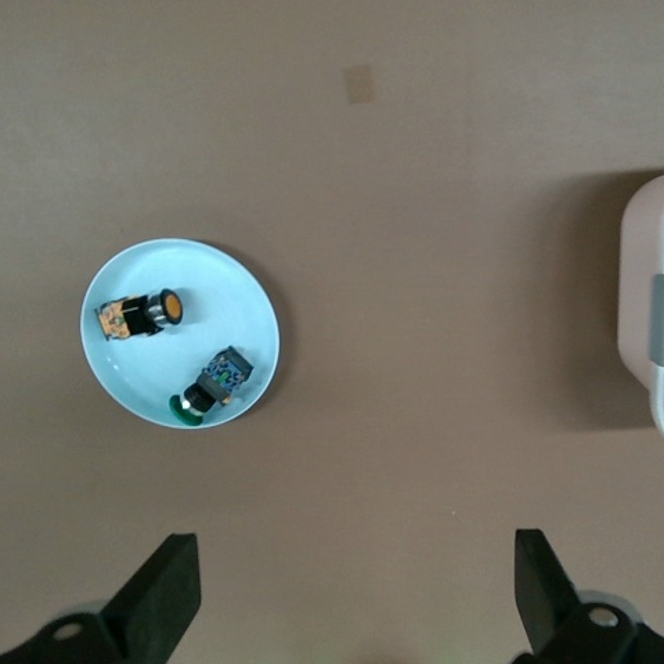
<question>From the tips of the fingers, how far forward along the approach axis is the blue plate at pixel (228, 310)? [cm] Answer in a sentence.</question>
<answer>Only counting the approach direction, the blue plate is forward of the fingertip plane by 35.5 cm.</answer>
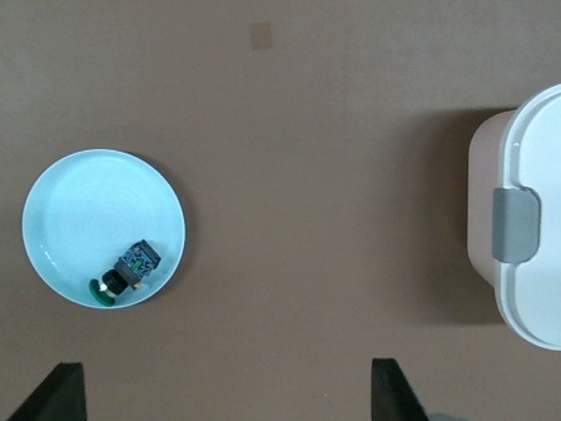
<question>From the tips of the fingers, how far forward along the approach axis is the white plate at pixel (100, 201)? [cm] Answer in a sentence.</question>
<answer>Only counting the approach direction, the white plate is forward of the fingertip plane by 40.0 cm.</answer>
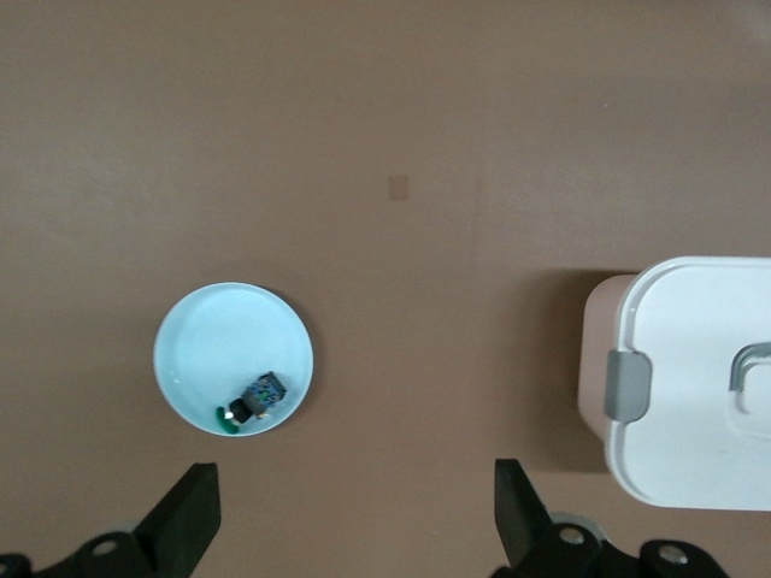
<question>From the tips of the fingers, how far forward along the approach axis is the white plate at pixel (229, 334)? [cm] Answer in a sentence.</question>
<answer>Only counting the approach direction, the white plate is forward of the fingertip plane by 39.7 cm.</answer>
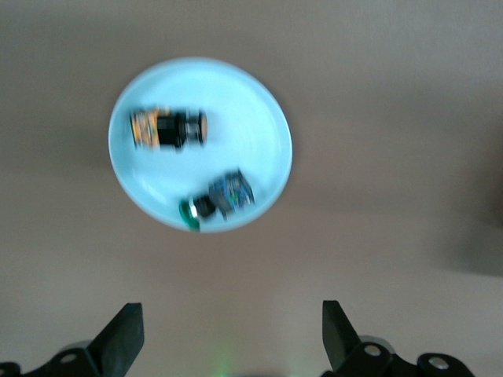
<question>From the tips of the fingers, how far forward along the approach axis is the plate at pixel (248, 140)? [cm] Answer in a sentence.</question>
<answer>Only counting the approach direction, the plate is forward of the fingertip plane by 17.1 cm.</answer>
